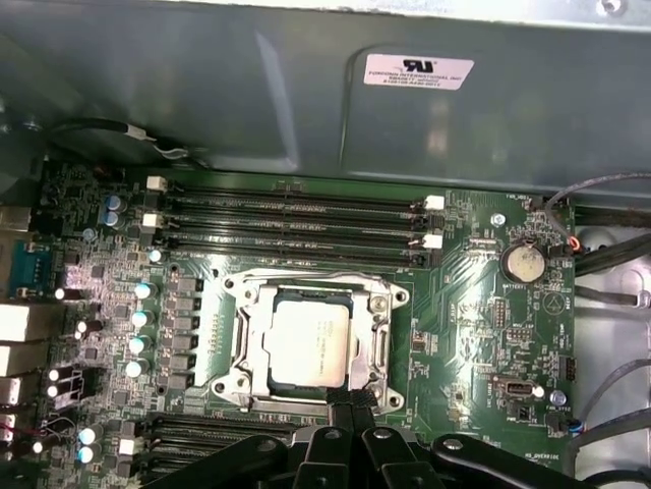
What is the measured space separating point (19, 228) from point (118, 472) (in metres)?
0.131

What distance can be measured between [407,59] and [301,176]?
122 millimetres

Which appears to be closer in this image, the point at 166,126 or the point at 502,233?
the point at 166,126

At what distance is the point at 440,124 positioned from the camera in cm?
15.3

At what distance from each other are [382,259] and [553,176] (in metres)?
0.096

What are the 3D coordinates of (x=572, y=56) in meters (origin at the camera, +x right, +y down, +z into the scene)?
(0.066, -0.051, 0.106)

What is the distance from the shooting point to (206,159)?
0.223m

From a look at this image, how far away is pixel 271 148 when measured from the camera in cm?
19.9

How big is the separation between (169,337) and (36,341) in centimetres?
6.7

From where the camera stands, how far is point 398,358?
21.8cm

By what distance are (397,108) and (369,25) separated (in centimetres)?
4.5

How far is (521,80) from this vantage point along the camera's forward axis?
0.119 m

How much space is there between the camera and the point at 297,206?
22.6 centimetres

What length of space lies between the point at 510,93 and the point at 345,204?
4.32 inches

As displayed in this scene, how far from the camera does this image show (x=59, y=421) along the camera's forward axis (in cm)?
20.8

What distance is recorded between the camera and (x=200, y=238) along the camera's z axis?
0.734 feet

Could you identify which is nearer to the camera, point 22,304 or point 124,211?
point 22,304

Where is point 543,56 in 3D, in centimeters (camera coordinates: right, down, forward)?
(5.9, -5.2, 10.7)

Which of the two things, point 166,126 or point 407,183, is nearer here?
point 166,126

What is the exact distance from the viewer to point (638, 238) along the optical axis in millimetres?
232

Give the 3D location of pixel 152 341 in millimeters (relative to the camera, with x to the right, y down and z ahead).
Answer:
(-95, 50, 219)
